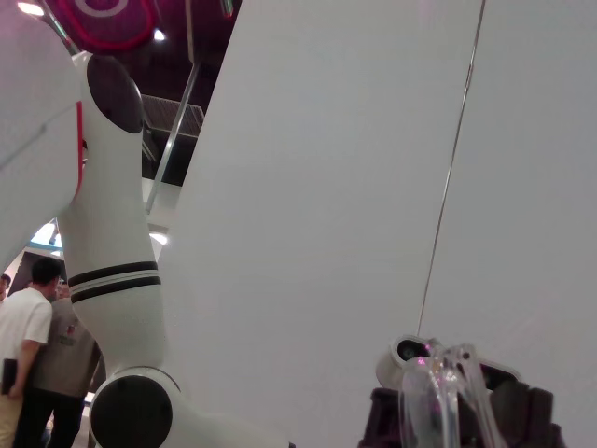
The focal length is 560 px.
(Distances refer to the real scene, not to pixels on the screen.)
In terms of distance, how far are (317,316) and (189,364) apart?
187 millimetres

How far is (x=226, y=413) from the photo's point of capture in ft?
2.50

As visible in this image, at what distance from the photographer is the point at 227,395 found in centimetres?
76.8

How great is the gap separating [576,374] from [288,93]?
581mm

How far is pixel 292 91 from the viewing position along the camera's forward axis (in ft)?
2.94

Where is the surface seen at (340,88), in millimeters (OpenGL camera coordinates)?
(57, 219, -898)

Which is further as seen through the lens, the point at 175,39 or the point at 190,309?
the point at 175,39

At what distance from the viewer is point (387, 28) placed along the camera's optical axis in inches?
36.16

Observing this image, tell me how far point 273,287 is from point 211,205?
0.513ft

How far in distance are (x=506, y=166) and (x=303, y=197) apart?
1.033ft

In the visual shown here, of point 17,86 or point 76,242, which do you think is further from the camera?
point 76,242

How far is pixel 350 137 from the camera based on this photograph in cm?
87.9

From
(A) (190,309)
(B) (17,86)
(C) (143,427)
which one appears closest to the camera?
(B) (17,86)

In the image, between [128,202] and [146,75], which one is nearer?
[128,202]

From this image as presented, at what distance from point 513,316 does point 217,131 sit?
0.52m

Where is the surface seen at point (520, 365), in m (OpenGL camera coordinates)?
(0.294, -0.190, -0.776)

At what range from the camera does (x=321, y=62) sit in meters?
0.91

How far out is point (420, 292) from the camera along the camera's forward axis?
0.81 meters

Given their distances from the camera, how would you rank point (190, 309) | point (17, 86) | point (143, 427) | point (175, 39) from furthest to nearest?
1. point (175, 39)
2. point (190, 309)
3. point (143, 427)
4. point (17, 86)

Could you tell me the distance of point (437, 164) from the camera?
870 mm

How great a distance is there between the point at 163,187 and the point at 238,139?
364.5 centimetres

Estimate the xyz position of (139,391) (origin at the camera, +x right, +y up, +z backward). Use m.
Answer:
(-0.120, -0.120, -0.414)

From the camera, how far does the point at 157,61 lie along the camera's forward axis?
4.10 meters
